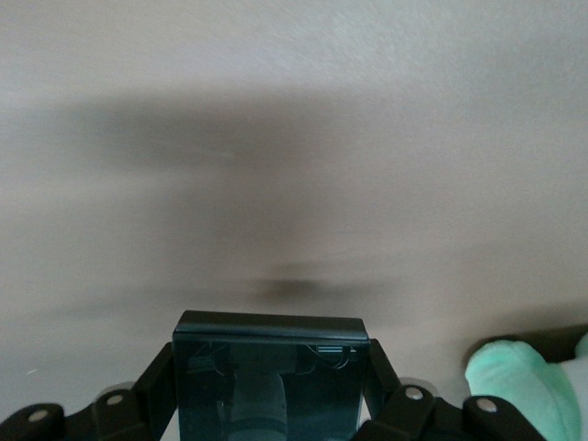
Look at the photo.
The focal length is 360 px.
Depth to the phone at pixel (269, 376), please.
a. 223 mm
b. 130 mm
b
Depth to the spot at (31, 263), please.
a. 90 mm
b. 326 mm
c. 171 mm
c
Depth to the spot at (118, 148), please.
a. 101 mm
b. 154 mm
b
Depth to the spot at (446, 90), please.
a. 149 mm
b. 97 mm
a
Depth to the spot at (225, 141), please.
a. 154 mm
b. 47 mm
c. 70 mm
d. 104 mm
a
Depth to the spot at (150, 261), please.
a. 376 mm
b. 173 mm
b
